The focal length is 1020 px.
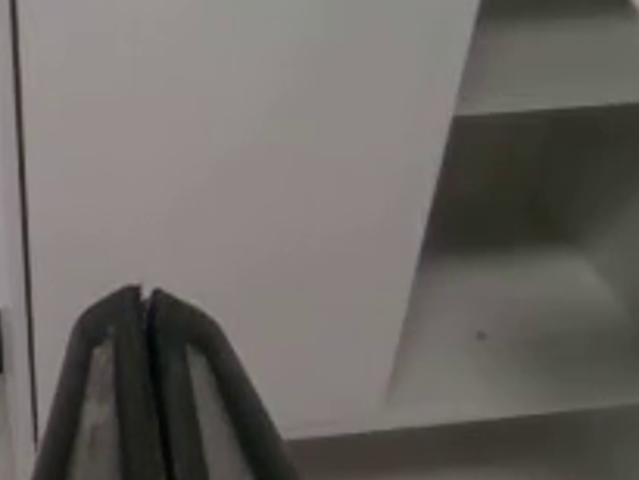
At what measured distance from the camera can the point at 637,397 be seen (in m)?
0.89

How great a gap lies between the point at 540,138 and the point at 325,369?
1.267ft

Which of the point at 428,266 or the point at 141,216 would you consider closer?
the point at 141,216

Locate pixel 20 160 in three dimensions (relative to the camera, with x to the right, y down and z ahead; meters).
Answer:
(-0.174, -0.049, 0.585)

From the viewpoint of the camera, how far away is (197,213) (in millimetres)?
651

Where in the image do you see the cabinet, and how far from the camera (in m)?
[254, 76], 0.616 m

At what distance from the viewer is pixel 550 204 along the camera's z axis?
3.479 ft

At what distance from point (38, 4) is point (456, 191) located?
1.884 ft

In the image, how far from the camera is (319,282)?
0.71m

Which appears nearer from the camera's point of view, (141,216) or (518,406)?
(141,216)

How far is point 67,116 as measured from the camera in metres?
0.58

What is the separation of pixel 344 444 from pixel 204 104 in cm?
44.7

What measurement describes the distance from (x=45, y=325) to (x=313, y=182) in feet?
0.64

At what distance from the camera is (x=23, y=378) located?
0.67m

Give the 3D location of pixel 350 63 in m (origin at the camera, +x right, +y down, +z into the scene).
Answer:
(0.014, -0.102, 0.636)

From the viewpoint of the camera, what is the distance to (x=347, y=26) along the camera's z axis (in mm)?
622

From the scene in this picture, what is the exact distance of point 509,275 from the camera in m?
0.99

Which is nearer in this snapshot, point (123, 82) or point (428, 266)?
point (123, 82)
